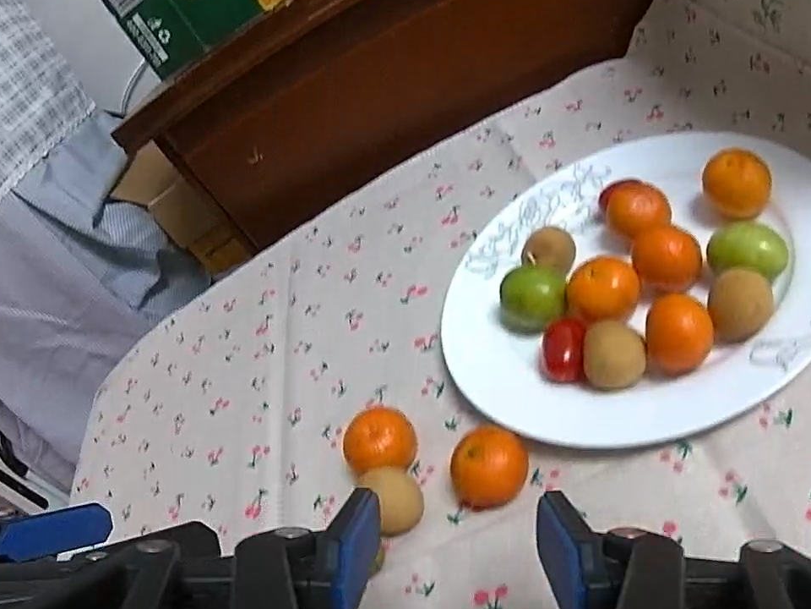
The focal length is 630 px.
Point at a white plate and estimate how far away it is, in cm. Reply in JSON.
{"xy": [492, 362], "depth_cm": 28.5}
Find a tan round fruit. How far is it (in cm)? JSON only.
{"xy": [398, 491], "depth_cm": 25.2}
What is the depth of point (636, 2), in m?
0.409
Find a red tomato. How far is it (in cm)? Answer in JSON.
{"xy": [562, 342], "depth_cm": 25.8}
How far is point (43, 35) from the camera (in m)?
0.633
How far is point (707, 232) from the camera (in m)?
0.280
